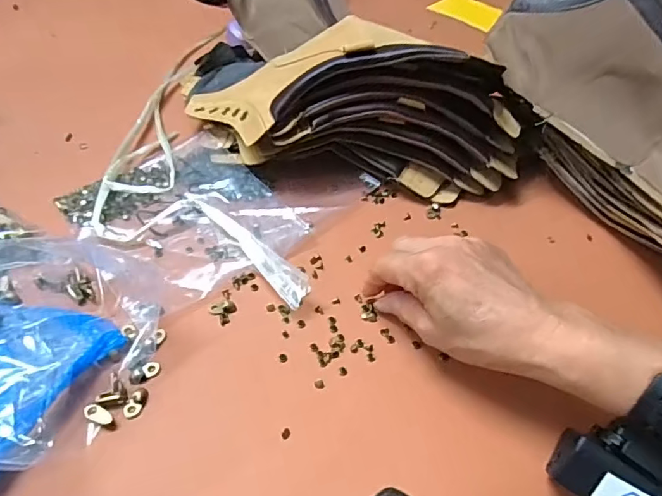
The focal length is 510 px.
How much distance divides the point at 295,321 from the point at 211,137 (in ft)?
0.693

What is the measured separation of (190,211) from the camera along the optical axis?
1.338 ft

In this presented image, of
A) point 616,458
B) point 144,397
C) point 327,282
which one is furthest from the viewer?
point 327,282

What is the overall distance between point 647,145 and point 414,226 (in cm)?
19.0

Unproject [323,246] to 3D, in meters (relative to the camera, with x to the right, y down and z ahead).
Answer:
(-0.006, -0.001, 0.395)

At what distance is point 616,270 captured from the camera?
400mm

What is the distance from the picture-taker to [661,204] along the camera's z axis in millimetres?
366

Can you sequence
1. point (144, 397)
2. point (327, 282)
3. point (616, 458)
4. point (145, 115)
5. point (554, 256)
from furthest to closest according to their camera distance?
point (145, 115) → point (554, 256) → point (327, 282) → point (144, 397) → point (616, 458)

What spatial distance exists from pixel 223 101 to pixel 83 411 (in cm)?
28.7

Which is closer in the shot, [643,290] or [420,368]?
[420,368]

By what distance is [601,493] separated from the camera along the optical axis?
0.839ft

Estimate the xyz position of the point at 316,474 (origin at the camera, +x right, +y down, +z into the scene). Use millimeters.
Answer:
(-9, 130, 285)

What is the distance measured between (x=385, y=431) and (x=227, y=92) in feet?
1.066

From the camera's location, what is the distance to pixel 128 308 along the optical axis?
0.339 meters

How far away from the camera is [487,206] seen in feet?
1.465

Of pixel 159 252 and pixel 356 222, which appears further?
pixel 356 222

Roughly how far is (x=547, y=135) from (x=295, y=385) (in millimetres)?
309

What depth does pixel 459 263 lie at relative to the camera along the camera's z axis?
0.943ft

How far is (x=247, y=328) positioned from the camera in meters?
0.341

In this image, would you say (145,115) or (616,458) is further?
(145,115)

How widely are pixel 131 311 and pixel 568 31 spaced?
392mm

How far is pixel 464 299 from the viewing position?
0.278 metres

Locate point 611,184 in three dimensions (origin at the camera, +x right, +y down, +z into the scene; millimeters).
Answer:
(227, -51, 405)
